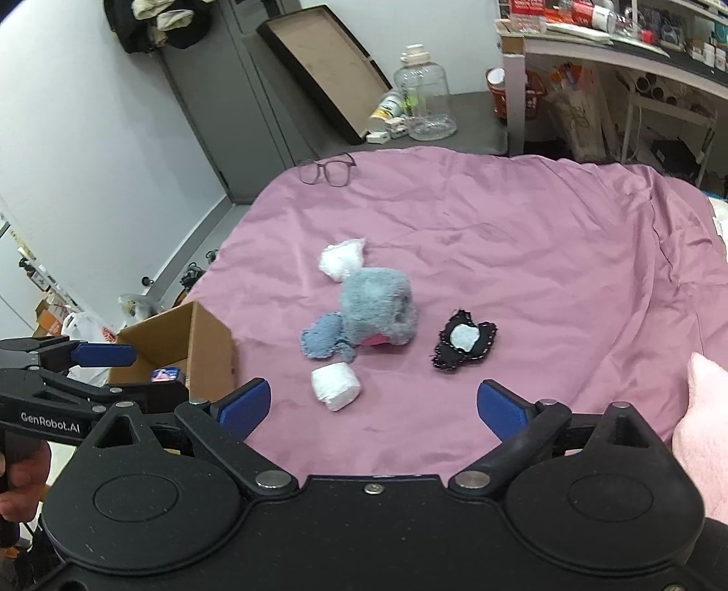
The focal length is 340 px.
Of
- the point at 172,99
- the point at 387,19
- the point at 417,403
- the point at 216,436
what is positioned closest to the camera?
the point at 216,436

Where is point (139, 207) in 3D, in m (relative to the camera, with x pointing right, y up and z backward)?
(-1.042, 0.414, -1.207)

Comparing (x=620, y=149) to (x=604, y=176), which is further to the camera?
(x=620, y=149)

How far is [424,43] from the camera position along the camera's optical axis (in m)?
0.824

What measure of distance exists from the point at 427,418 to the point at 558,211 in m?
0.345

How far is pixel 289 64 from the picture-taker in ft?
2.184

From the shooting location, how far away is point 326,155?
0.784m

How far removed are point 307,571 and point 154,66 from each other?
5.923ft

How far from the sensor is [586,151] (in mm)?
727

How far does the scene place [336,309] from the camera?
434 millimetres

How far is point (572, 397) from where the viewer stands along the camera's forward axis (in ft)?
0.889

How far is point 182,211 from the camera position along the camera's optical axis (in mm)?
1434

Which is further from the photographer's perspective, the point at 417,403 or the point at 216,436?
the point at 417,403

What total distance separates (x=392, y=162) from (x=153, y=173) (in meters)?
1.251

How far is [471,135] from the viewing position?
0.703 m

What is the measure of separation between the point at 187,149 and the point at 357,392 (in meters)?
1.607

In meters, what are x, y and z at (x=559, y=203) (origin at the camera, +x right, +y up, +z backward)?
(0.274, 0.143, -0.436)

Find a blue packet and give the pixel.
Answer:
[166, 374]
